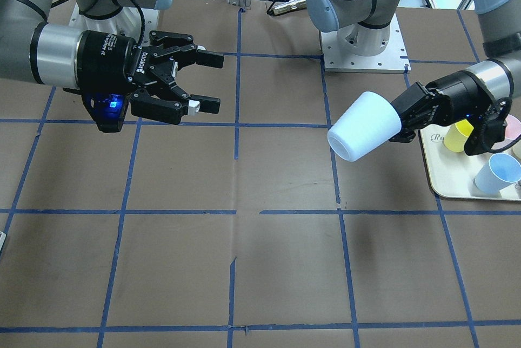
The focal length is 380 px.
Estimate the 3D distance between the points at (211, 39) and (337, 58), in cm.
37.6
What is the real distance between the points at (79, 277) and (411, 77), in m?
0.982
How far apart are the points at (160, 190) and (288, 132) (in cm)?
34.5
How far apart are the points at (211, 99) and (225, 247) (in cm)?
43.4
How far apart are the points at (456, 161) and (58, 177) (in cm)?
96.3
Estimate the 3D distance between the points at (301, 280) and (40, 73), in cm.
59.7
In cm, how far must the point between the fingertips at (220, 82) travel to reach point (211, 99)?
4.9
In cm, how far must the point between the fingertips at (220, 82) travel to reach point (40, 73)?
21.4
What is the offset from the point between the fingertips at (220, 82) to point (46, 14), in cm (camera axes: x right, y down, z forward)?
-22.1, -8.3, -2.1
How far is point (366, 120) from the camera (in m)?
0.523
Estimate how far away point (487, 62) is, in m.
0.584
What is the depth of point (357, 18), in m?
0.948
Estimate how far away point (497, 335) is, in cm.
74.6
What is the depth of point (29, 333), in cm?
71.2
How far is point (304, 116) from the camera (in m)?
0.990
